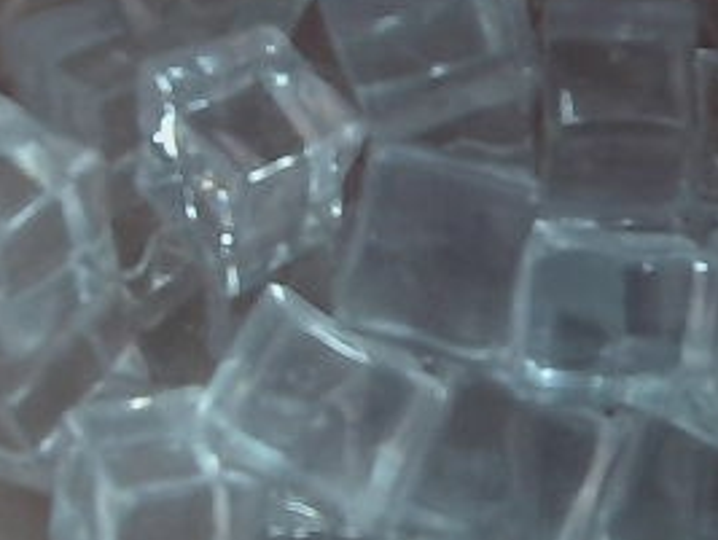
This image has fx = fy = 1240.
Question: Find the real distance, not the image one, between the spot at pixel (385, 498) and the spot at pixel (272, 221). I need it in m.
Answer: 0.037m

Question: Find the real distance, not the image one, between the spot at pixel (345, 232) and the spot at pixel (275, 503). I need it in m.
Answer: 0.035m

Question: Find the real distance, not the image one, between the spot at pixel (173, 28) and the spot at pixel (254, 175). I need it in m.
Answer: 0.021m

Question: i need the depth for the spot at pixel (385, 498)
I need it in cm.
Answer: 15.5cm

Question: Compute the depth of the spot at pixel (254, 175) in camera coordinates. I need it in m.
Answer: 0.151m

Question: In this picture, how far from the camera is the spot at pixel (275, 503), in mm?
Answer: 157mm

